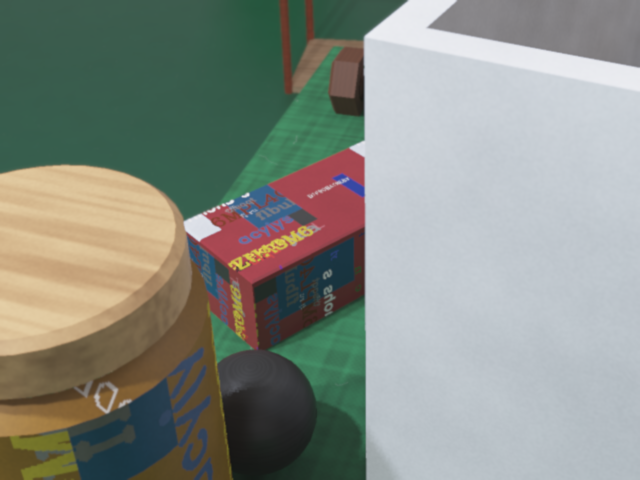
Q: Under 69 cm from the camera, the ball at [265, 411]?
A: Yes.
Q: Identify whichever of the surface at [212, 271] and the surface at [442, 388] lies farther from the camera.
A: surface at [212, 271]
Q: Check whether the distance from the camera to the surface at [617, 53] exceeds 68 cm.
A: No.
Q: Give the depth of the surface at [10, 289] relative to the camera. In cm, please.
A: 18.1
